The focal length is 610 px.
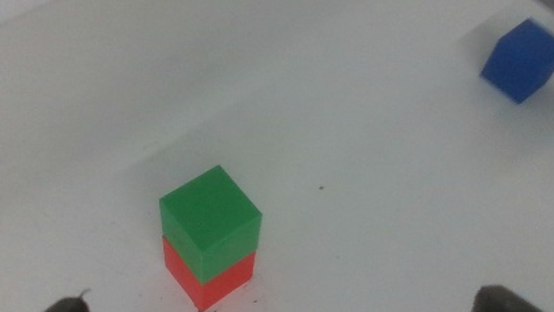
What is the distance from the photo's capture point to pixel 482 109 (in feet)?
2.002

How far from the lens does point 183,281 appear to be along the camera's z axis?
0.466 metres

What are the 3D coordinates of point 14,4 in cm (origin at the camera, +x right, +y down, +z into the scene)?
(-26.9, -15.5, 63.8)

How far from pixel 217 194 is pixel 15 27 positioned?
36.1cm

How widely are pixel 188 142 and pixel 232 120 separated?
0.157 ft

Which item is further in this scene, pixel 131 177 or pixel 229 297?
pixel 131 177

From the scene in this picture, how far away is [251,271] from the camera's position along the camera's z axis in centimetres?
47.8

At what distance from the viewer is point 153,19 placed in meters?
0.660

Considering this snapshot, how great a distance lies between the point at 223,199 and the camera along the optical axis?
0.411 metres

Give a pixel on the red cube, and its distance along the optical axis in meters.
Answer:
(217, 279), 0.440 meters

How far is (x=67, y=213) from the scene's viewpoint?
0.517 m

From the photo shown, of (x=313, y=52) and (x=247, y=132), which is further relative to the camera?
(x=313, y=52)

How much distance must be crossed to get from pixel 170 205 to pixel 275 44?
0.956 ft

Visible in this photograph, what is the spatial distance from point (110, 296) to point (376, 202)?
23.7cm

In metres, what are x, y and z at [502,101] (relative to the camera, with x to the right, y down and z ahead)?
(0.223, -0.054, 0.618)

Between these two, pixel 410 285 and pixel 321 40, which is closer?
pixel 410 285

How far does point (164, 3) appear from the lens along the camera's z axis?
67.5cm

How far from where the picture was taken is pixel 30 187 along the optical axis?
53.1cm
